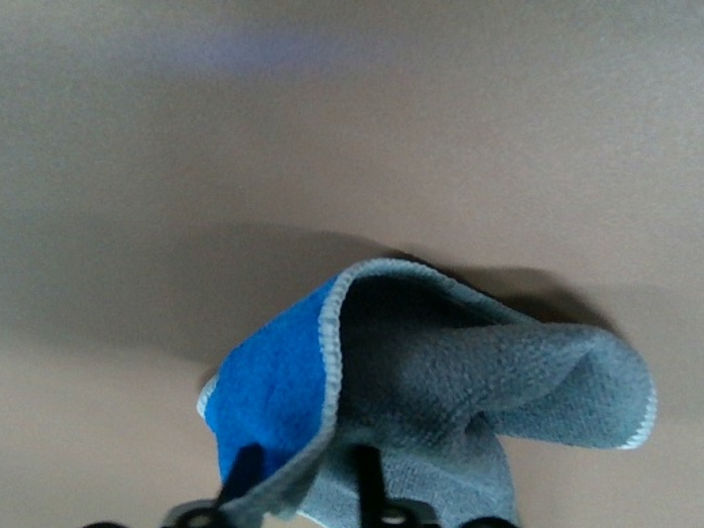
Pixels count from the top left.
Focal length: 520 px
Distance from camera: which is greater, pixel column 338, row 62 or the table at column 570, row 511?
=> the table at column 570, row 511
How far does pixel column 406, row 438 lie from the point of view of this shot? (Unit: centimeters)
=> approximately 13 cm
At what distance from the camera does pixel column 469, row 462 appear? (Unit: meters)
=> approximately 0.15 m
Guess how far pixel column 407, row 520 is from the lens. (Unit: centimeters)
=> approximately 11 cm
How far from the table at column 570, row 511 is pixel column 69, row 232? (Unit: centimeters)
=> approximately 21 cm
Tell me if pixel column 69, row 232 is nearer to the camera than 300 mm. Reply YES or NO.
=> YES
